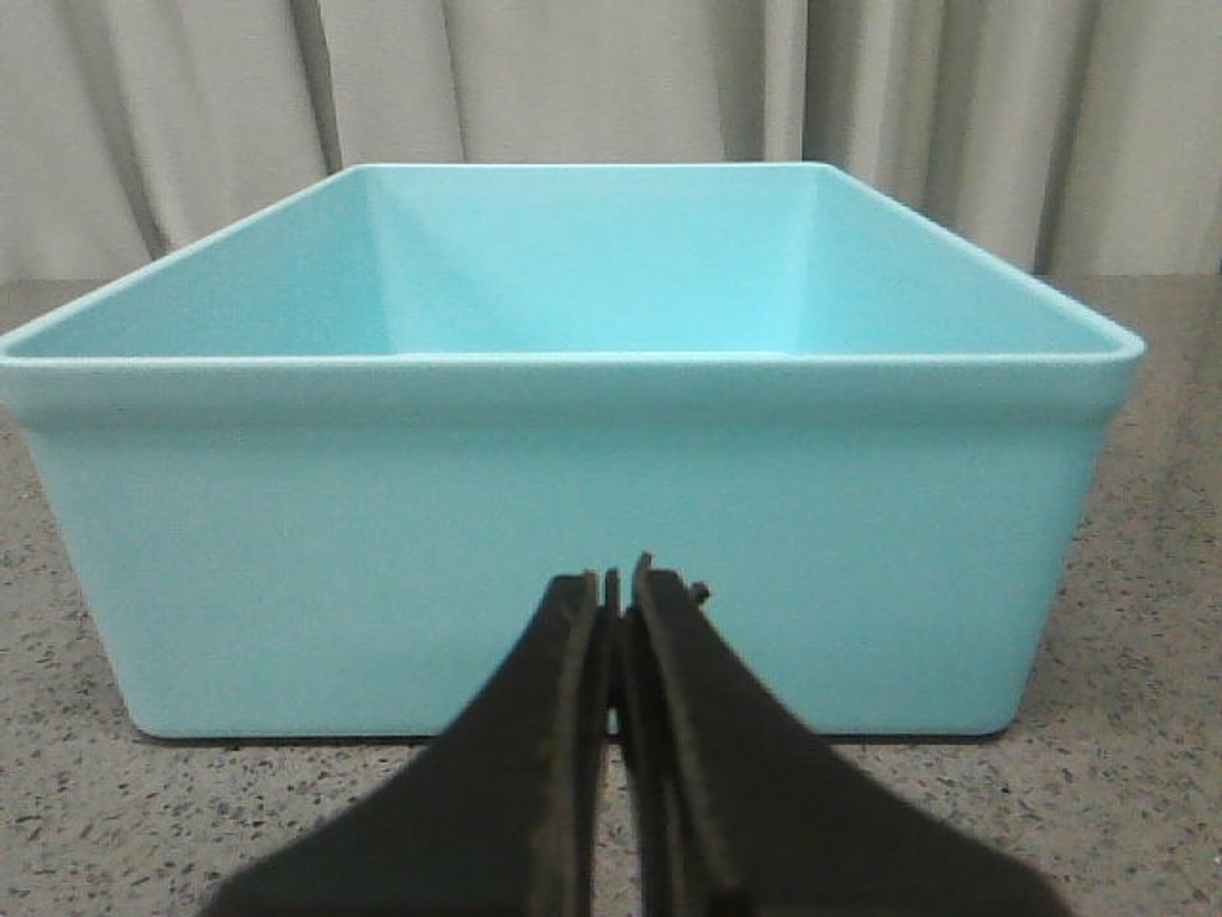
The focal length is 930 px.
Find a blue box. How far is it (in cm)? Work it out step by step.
Position in the image: (573, 535)
Edge pixels: (33, 452), (1099, 449)
Span in pixels = sqrt((1099 - 33)**2 + (452 - 449)**2) = 1066 px
Actual span ~ 22.0 cm
Depth = focal length * actual span / span in pixels = 930 * 22.0 / 1066 = 19.2 cm
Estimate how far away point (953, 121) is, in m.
0.68
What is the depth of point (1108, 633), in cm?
27.4
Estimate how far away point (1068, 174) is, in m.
0.69
